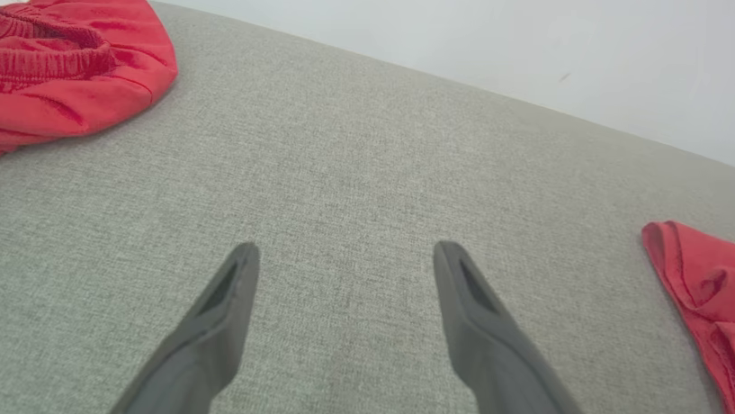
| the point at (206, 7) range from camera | 58 centimeters |
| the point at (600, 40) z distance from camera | 59 centimeters |
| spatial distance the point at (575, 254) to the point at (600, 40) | 46 centimeters |
